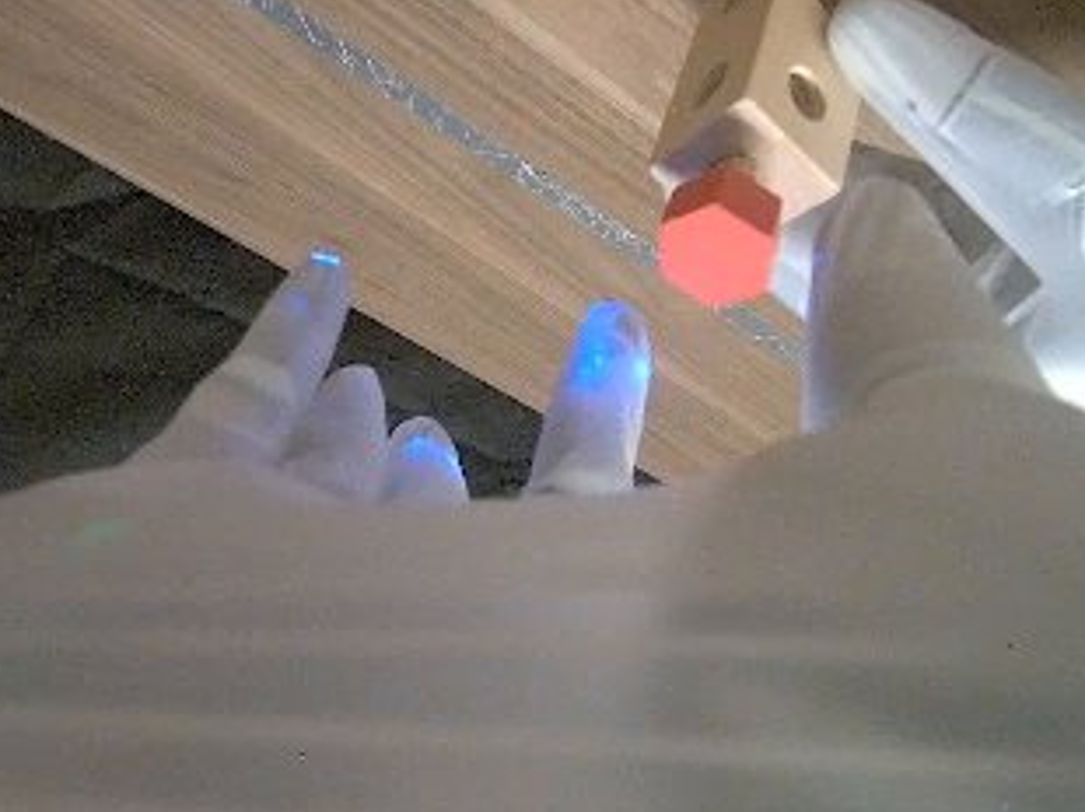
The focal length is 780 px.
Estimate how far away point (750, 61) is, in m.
0.147
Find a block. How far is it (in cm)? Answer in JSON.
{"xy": [775, 57], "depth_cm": 14.8}
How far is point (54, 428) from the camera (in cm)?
52.3
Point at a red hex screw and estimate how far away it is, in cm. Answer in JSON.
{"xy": [719, 236], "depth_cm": 14.9}
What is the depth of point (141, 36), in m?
0.409
